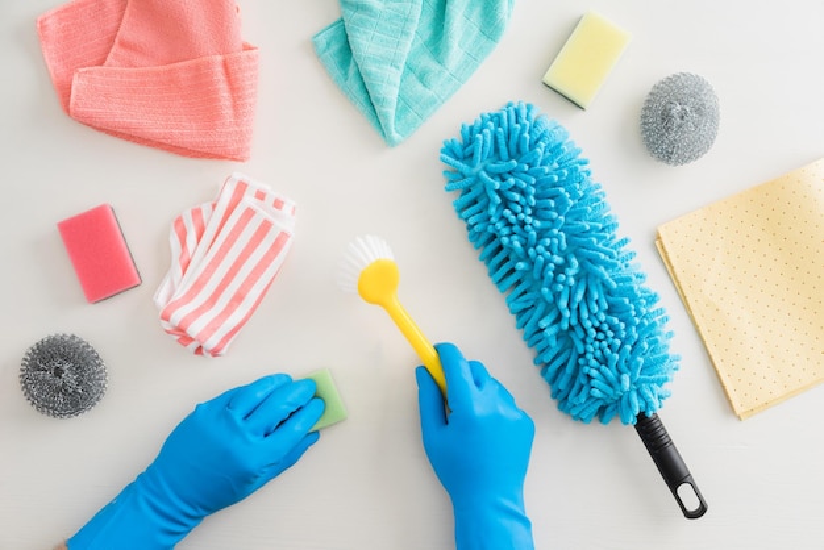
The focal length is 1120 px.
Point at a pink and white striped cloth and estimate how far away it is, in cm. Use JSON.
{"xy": [224, 263], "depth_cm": 112.0}
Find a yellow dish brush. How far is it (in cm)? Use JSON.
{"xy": [383, 292], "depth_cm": 109.2}
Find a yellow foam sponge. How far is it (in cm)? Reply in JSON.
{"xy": [586, 59], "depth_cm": 113.6}
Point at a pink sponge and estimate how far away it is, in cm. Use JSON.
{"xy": [99, 253], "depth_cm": 113.0}
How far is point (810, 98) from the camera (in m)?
1.164
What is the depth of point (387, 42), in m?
1.127
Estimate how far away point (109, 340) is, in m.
1.143
